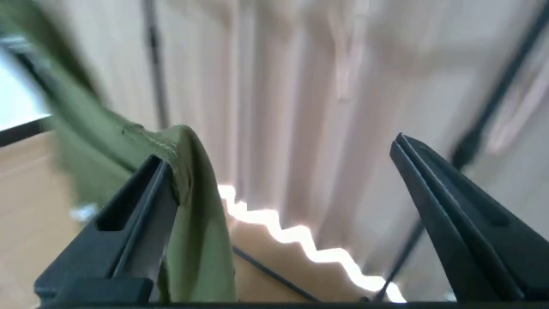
Of the surface at (x=334, y=107) and the surface at (x=355, y=231), nearest the camera position is the surface at (x=334, y=107).
The z-distance from the camera to the surface at (x=390, y=60) is 664 millimetres.
Comparing the surface at (x=501, y=178) and the surface at (x=350, y=250), the smaller distance from the camera belongs to the surface at (x=501, y=178).
Between the surface at (x=335, y=152) and the surface at (x=318, y=72), the one more in the foreground is the surface at (x=318, y=72).
distance from the surface at (x=334, y=107) to the surface at (x=501, y=178) is roughly 458 millimetres
